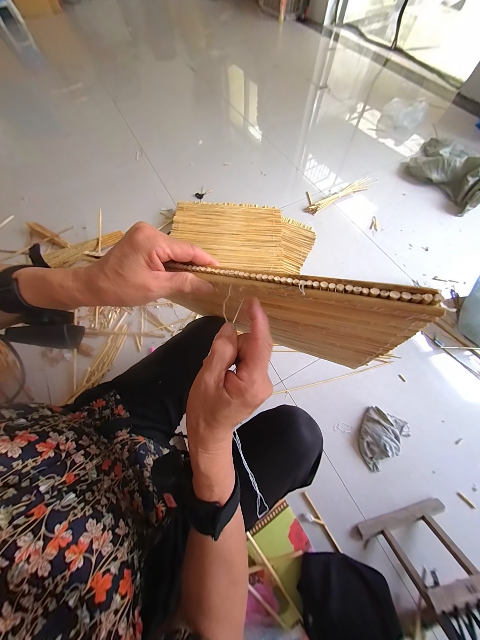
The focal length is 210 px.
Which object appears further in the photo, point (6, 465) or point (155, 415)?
point (155, 415)

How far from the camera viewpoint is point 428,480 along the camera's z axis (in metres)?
0.70

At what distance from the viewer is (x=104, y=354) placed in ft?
2.74

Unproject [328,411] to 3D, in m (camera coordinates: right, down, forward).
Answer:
(0.337, 0.349, 0.785)

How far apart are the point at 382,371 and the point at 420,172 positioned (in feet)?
4.04

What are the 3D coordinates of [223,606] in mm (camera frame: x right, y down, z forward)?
(-17, 287, 206)

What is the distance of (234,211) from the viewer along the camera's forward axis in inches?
42.85

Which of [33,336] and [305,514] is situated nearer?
[33,336]

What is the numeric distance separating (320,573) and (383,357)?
2.367ft

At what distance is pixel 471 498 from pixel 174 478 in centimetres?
99.1

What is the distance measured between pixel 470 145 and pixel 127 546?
235.2 centimetres

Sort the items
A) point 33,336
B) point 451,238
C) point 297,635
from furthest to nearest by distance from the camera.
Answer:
point 451,238
point 297,635
point 33,336

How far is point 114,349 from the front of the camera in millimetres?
845

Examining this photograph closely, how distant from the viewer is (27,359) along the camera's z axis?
842 millimetres

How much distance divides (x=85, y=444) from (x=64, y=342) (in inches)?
4.96

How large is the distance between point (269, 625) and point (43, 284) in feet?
3.27

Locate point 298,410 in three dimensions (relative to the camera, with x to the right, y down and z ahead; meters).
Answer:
(0.109, 0.170, 0.386)

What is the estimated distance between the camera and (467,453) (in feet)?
2.33

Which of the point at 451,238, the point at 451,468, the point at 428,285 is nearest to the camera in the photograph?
the point at 451,468

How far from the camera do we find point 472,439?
72.0cm

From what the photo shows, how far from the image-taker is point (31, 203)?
4.225 feet

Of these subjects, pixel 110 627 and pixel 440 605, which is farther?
pixel 440 605

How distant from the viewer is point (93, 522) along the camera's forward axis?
202mm
